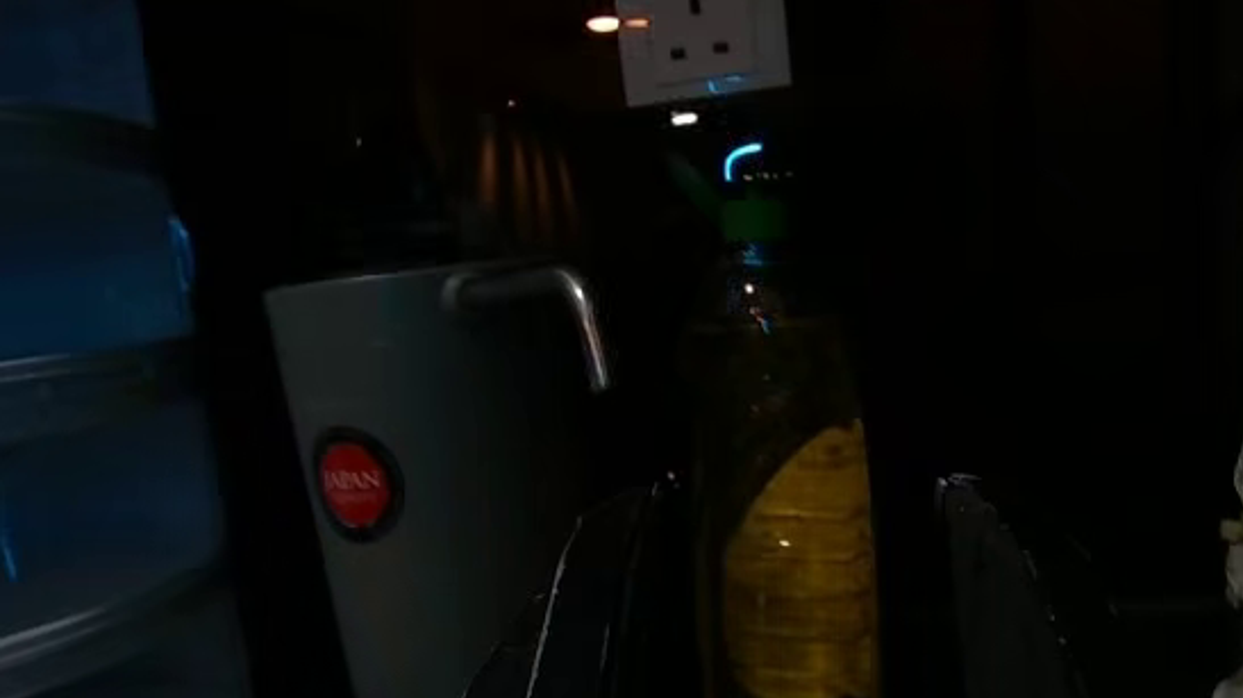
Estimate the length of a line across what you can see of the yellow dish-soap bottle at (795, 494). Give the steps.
Actual size ≈ 8.0 cm
Opposite edges: (695, 501), (869, 490)
Size in pixels = √((869 − 695)² + (501 − 490)²) = 174 px
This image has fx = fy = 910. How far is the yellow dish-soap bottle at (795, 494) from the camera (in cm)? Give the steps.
Distance = focal length × actual size ÷ size in pixels = 910 × 8.0 ÷ 174 = 41.8 cm
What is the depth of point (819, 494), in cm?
39.8
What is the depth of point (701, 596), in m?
0.426
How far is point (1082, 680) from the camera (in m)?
0.071
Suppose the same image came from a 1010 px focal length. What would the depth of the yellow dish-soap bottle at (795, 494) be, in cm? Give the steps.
Distance = focal length × actual size ÷ size in pixels = 1010 × 8.0 ÷ 174 = 46.4 cm
